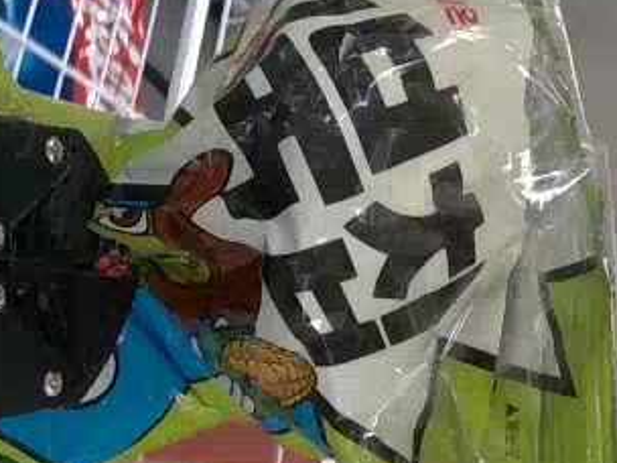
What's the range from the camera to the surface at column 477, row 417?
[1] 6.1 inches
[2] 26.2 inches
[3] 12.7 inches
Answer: 1
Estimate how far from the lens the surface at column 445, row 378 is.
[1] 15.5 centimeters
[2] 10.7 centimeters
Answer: 1
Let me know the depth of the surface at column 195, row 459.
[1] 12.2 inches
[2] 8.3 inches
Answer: 1
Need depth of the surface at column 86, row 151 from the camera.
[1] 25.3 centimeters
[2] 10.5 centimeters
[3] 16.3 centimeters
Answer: 3
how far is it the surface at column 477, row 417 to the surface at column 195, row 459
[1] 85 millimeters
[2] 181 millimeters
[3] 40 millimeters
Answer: 2
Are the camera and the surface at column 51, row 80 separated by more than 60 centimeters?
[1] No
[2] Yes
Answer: 1
